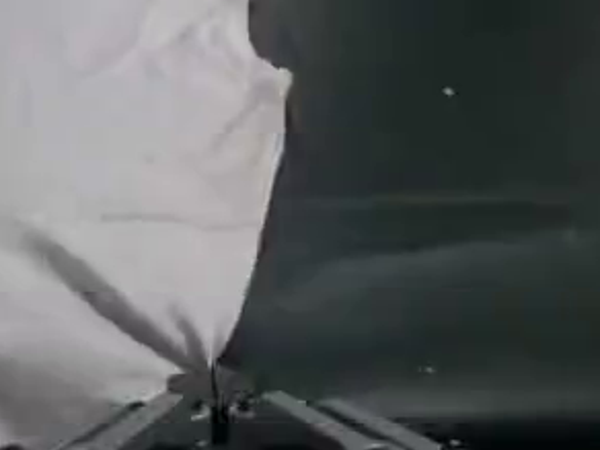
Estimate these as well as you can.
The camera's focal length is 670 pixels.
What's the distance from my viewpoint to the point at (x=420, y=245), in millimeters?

Approximately 341 millimeters.

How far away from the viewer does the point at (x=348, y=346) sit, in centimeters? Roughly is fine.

Approximately 29 centimeters.

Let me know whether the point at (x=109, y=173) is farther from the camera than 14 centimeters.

Yes.

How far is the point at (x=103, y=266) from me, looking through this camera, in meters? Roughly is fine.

Approximately 0.28 meters.

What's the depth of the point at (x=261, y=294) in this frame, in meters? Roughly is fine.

Approximately 0.30 meters.

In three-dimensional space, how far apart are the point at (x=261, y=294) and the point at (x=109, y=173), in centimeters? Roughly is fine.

Approximately 11 centimeters.

